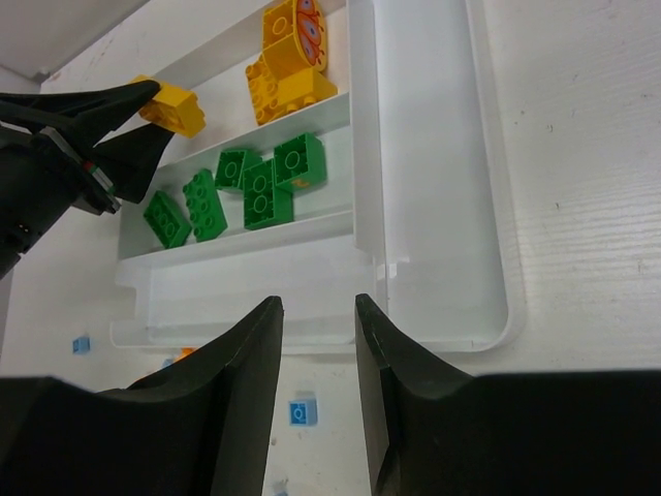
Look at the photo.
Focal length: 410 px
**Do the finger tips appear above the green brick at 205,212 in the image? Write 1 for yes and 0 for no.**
0

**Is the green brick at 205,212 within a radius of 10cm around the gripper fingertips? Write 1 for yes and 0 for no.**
0

